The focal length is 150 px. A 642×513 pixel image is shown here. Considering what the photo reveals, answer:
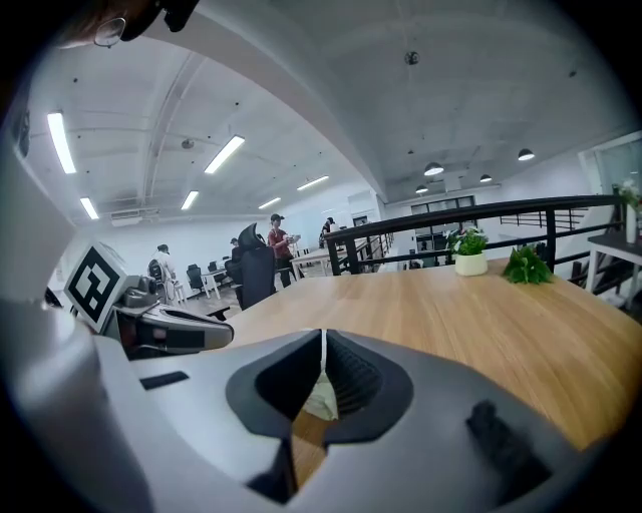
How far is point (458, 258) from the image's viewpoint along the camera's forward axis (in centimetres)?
47.2

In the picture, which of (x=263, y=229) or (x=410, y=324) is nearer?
(x=410, y=324)

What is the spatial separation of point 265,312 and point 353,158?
2.530 metres

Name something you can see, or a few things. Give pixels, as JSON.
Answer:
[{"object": "pack", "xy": [321, 399]}]

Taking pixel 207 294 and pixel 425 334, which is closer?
pixel 425 334

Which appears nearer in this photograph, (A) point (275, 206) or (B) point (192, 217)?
(B) point (192, 217)

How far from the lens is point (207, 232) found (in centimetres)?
482.9

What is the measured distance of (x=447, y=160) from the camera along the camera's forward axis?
3837mm

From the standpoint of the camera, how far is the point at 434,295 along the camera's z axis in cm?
39.9

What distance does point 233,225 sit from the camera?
18.215 ft

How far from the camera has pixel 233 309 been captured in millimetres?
2814

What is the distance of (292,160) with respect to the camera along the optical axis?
4185 mm

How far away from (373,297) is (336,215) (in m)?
5.158

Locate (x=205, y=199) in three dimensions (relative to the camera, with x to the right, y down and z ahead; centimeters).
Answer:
(-438.3, -209.5, 459.4)

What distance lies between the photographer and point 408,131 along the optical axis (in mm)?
2821

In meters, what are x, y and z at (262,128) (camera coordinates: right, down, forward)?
(-1.342, -2.800, 2.611)

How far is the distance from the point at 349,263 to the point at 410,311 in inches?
26.69

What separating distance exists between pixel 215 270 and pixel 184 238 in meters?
1.577
